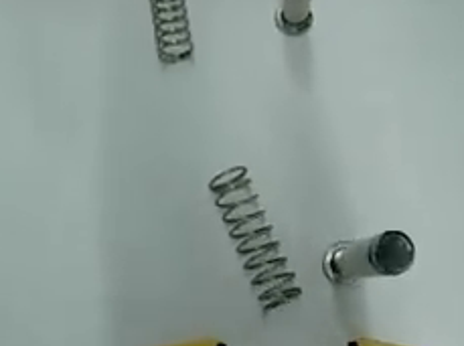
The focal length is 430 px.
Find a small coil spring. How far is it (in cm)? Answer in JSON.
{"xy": [258, 247], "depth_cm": 15.2}
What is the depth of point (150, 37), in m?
0.179
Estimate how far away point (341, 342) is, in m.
0.144
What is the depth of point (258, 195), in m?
0.159
